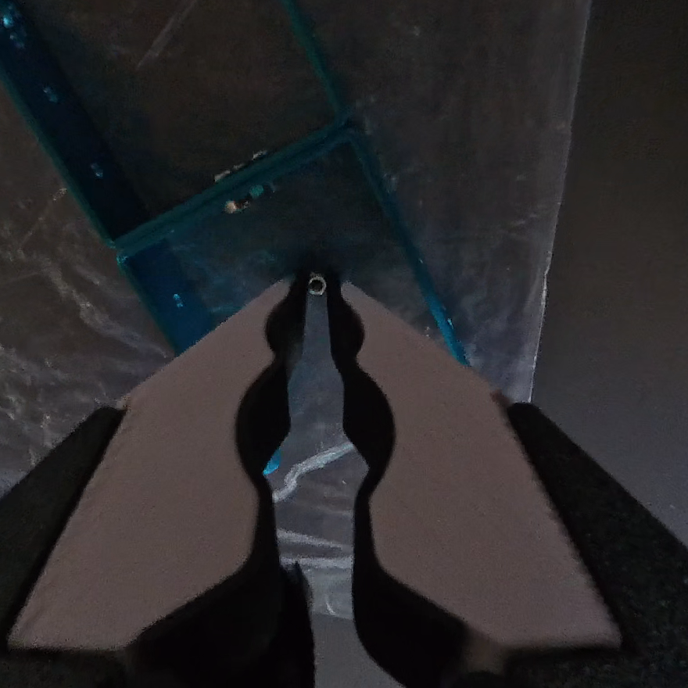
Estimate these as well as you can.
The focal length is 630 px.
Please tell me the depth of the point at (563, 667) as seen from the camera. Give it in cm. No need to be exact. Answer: roughly 6 cm
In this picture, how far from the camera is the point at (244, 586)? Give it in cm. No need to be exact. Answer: roughly 7 cm
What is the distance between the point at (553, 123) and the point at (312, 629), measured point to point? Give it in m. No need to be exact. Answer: roughly 0.16 m
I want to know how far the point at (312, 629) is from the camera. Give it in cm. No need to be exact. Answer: roughly 20 cm
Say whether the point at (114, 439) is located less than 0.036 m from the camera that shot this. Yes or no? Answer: no
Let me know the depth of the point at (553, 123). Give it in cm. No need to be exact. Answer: roughly 14 cm
